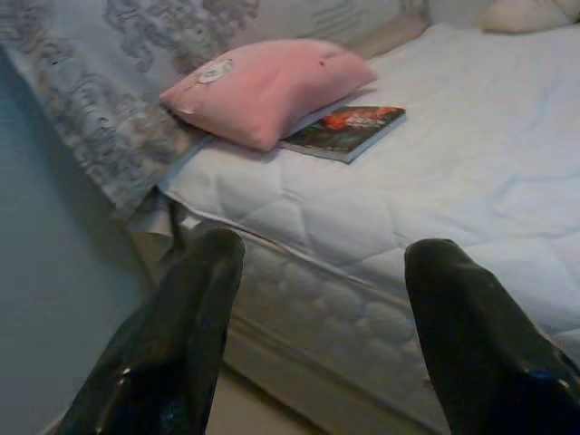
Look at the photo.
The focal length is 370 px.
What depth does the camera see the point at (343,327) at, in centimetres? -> 54.0 centimetres
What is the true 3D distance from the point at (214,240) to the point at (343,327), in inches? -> 19.1 inches
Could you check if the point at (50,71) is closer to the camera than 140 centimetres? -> yes
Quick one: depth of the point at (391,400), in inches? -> 21.7 inches
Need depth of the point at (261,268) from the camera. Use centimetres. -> 61.0 centimetres
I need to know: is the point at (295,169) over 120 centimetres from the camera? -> no
